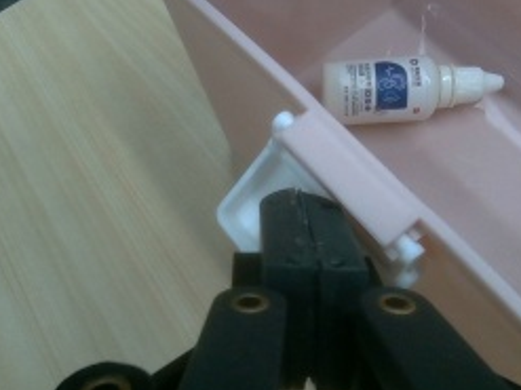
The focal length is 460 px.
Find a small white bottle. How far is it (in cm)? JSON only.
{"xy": [391, 89], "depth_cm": 20.9}
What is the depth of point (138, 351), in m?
0.208
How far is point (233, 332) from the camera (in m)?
0.063
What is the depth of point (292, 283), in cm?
7.5
